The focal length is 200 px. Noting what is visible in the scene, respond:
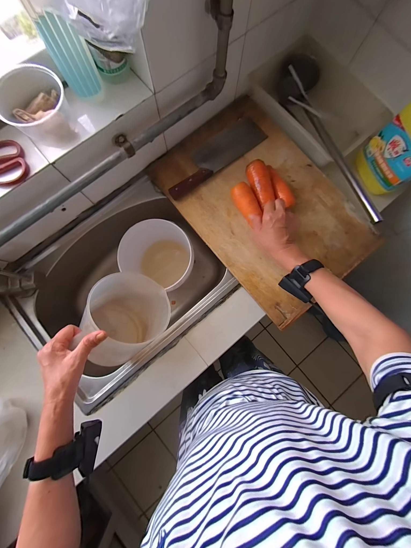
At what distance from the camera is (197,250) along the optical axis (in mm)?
721

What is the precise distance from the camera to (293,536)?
0.155 m

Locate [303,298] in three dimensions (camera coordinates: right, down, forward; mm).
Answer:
(205, 51, 420)

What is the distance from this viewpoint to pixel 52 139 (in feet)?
1.253

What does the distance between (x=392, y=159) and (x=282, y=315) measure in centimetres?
46.6

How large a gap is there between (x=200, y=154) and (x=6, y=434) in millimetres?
816

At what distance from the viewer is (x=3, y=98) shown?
0.350 metres

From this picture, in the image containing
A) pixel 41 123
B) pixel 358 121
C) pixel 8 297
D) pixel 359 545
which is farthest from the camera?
pixel 358 121

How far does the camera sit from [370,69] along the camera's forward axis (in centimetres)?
51.1

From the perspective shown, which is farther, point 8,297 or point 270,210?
point 8,297

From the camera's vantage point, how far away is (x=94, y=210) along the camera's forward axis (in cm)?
55.5

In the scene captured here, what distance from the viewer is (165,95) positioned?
437mm

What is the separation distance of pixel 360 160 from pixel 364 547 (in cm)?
74.4

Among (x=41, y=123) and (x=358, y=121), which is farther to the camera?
(x=358, y=121)

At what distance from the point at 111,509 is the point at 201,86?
5.856ft

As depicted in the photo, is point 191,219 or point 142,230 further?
point 142,230

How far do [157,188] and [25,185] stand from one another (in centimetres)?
29.1

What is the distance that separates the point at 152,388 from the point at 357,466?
42.8 centimetres

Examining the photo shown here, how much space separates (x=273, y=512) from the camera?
173 millimetres

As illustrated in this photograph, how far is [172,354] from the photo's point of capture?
509 mm

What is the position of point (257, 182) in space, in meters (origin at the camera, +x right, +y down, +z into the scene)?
(0.131, -0.231, 0.504)

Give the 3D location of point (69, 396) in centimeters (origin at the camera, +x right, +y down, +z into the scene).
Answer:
(-21.6, 19.5, 31.8)

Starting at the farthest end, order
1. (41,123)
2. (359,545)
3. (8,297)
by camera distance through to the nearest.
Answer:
(8,297)
(41,123)
(359,545)
